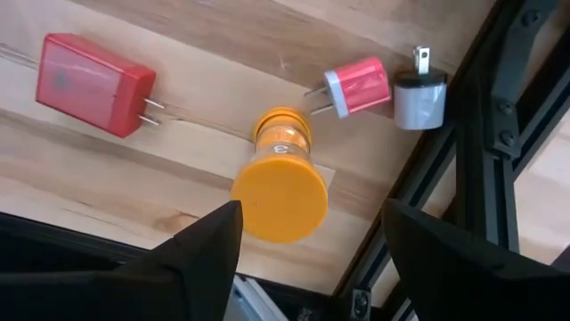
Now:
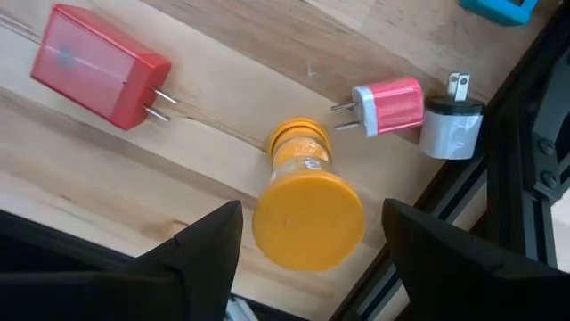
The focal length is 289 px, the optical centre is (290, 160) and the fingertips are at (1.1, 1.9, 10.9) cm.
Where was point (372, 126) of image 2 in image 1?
[342, 107]
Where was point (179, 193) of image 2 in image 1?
[181, 188]
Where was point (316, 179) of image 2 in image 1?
[279, 161]
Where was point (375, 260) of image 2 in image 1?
[368, 231]
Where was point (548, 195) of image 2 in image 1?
[507, 153]
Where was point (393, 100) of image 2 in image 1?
[357, 81]
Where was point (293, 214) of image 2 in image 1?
[261, 193]
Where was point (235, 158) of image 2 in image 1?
[225, 151]
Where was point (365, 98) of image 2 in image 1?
[332, 82]
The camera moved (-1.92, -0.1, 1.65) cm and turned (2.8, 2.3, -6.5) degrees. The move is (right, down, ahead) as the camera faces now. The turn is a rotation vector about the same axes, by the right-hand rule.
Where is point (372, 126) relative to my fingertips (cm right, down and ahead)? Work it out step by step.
Match in image 1: (342, 107)
Lens distortion: small
Without the rotation = (342, 107) rotated by (-2.8, -2.3, 6.5) degrees = (335, 127)
Shift in x = 335 - 372 = -37 px
Pixels from centre = 335 - 290 = 45 px
Depth = (focal length × move right - pixels from centre × move ahead) / shift = (289 × (-1.92) - 45 × 1.65) / (-37) = (-554.88 - 74.25) / (-37) = -629.13 / (-37) = 17.0 cm
Right of the camera = (x - centre x) × depth / focal length = (372 - 290) × 17.0 / 289 = 4.8 cm
Down from the camera = (y - centre y) × depth / focal length = (126 - 160) × 17.0 / 289 = -2.0 cm
From the fingertips = (right, down, depth) - fingertips = (4.8, -2.0, 17.0) - (1.1, 1.9, 10.9) = (3.7, -3.9, 6.1) cm
Between the fingers? no
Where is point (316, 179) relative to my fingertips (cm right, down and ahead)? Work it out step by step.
Match in image 1: (279, 161)
Lens distortion: small
Without the rotation = (279, 161) rotated by (-2.8, -2.3, 6.5) degrees = (267, 173)
Shift in x = 267 - 316 = -49 px
Pixels from centre = 267 - 290 = -23 px
Depth = (focal length × move right - pixels from centre × move ahead) / shift = (289 × (-1.92) - (-23) × 1.65) / (-49) = (-554.88 - (-37.95)) / (-49) = -516.93 / (-49) = 10.5 cm
Right of the camera = (x - centre x) × depth / focal length = (316 - 290) × 10.5 / 289 = 0.9 cm
Down from the camera = (y - centre y) × depth / focal length = (179 - 160) × 10.5 / 289 = 0.7 cm
From the fingertips = (right, down, depth) - fingertips = (0.9, 0.7, 10.5) - (1.1, 1.9, 10.9) = (-0.2, -1.2, -0.4) cm
Between the fingers? maybe
